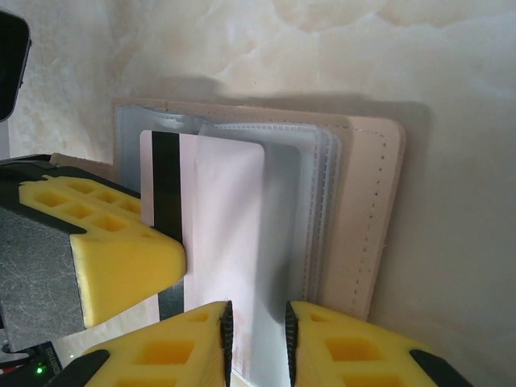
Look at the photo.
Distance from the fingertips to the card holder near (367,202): 4.5 centimetres.
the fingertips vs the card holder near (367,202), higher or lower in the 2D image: Lower.
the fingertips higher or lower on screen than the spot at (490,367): Higher.
